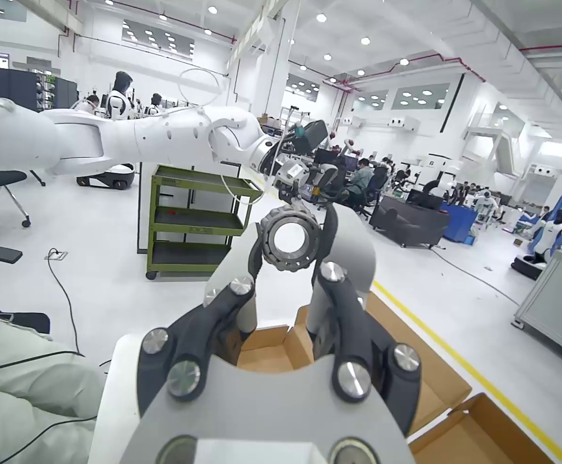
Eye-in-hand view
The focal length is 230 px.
(1) How far from point (452, 291) is point (177, 162)?
1) 10.0 ft
2) 14.1 ft
3) 19.9 ft
Solution: 1)
(2) Which is nearest the camera out of point (452, 291) and point (52, 54)?
1) point (52, 54)
2) point (452, 291)
Solution: 2)
(3) Looking at this photo, what's the depth of point (378, 24)?
1) 6.4 ft
2) 1.7 ft
3) 12.6 ft
4) 3.3 ft
Solution: 3)
(4) Report the depth value at point (430, 164).
1) 19.0 ft
2) 11.4 ft
Solution: 2)
(5) How far does point (133, 314) lie from the point of view of this shot?
1) 2.2 ft
2) 8.4 ft
3) 4.3 ft
Solution: 3)
(6) How far off is point (238, 215) from whoever took this picture?
1) 17.7 ft
2) 12.5 ft
3) 8.8 ft
4) 6.2 ft
Solution: 4)
(7) I'd like to know the distance between point (238, 215) and point (133, 314).
1) 3.2 ft
2) 5.3 ft
Solution: 1)
